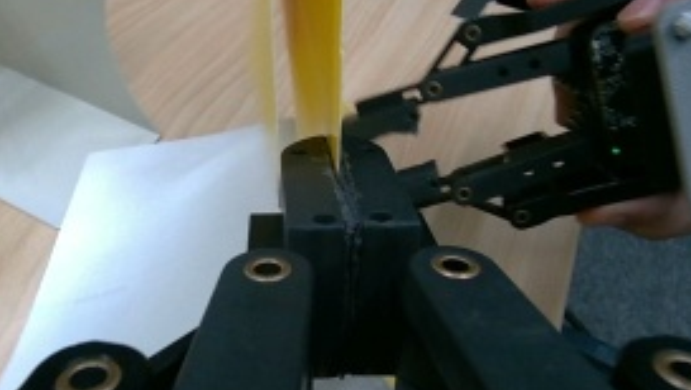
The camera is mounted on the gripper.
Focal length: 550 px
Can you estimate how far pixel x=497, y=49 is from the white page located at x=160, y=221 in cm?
The distance separating the white page located at x=160, y=221 and pixel x=497, y=49 is roughly 27.8cm.
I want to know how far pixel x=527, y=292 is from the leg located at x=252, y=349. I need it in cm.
I'd need a view that shows the leg, and this one doesn't.
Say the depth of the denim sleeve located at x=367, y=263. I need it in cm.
I can't spot any denim sleeve.
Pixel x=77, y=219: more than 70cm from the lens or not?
Nope
